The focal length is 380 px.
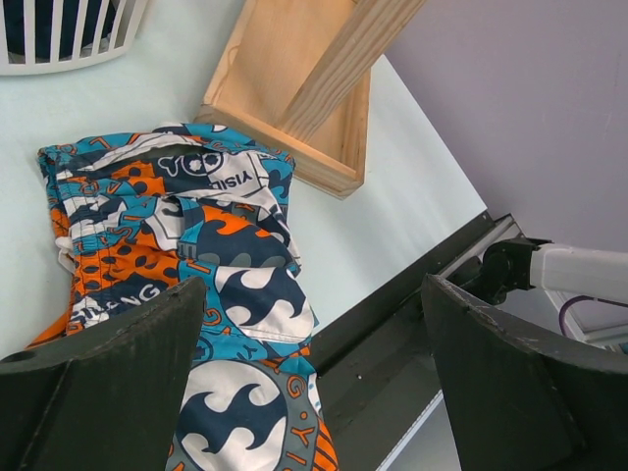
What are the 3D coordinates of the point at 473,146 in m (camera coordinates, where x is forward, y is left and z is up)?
(0.828, -0.339, 0.199)

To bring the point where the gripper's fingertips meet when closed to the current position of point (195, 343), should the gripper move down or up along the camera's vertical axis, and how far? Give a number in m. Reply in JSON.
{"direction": "down", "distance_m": 0.020}

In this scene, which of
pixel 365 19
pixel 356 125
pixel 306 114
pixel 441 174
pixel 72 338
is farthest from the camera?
pixel 441 174

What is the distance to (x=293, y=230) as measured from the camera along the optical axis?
0.511 meters

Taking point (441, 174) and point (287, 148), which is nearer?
point (287, 148)

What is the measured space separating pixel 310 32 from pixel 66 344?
2.471 ft

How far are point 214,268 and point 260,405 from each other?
0.125 meters

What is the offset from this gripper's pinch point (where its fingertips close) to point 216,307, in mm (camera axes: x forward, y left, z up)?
(182, 86, -42)

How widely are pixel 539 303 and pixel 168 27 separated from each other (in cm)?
80.7

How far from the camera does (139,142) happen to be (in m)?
0.390

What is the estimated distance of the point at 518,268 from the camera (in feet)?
1.663

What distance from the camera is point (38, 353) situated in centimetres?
7.7

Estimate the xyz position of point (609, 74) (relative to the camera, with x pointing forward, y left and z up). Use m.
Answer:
(0.637, -0.490, 0.275)

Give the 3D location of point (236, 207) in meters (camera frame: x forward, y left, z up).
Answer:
(0.412, 0.086, 0.033)

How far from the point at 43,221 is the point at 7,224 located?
0.088ft

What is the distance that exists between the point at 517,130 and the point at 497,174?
3.88 inches

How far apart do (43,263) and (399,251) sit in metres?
0.459

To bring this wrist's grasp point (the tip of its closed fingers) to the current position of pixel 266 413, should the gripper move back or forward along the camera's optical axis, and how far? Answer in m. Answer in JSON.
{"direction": "forward", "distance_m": 0.180}

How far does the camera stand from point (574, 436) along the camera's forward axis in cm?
6.3

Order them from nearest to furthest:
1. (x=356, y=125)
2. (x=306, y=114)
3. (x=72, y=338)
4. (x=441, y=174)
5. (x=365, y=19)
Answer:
(x=72, y=338) → (x=365, y=19) → (x=306, y=114) → (x=356, y=125) → (x=441, y=174)

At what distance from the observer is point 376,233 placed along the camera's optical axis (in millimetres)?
592

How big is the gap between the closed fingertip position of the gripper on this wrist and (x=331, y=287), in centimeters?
36.0

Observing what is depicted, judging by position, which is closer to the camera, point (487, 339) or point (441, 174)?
point (487, 339)

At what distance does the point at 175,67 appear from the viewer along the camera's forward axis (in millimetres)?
515

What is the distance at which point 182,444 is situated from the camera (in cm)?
29.8

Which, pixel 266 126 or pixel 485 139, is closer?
pixel 266 126

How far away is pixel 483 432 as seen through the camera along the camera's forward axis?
9.5 centimetres
